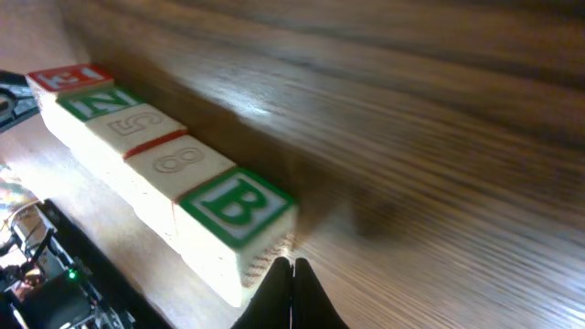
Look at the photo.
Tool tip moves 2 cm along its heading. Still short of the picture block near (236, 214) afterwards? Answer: No.
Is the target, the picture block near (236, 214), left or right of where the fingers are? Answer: That's left.
